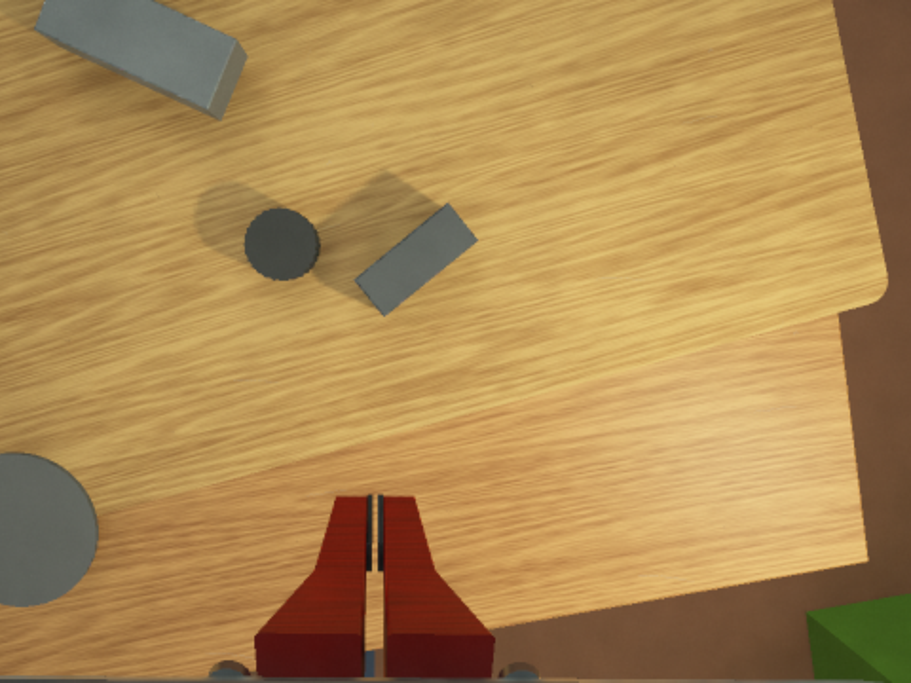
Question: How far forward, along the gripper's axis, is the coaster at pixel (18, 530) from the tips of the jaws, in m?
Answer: 0.220 m.

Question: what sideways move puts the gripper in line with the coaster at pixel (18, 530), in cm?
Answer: Left: 22.0 cm.

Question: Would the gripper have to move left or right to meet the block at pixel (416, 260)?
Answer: Right.

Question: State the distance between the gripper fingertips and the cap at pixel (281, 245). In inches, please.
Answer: 9.8 in.

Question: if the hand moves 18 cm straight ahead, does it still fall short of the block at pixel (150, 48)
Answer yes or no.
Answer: Yes.

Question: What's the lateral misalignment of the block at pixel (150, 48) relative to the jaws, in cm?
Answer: Left: 11.9 cm.

